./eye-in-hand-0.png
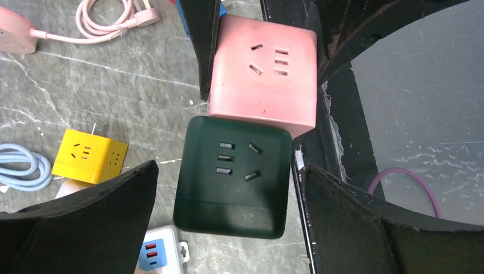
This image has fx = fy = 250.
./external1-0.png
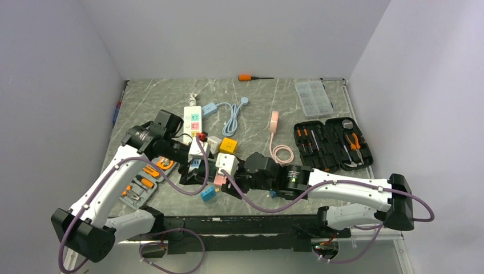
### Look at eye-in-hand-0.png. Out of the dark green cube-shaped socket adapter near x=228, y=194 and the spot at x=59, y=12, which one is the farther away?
spot at x=59, y=12

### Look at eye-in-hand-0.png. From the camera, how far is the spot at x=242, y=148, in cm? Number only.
12.4

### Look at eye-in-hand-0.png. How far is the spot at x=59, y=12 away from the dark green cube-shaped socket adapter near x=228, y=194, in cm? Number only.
46.6

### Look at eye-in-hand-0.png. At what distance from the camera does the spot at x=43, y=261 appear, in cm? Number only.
6.3

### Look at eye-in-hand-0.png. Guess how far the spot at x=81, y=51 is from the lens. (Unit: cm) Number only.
38.8

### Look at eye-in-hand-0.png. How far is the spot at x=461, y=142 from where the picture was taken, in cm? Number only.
37.4

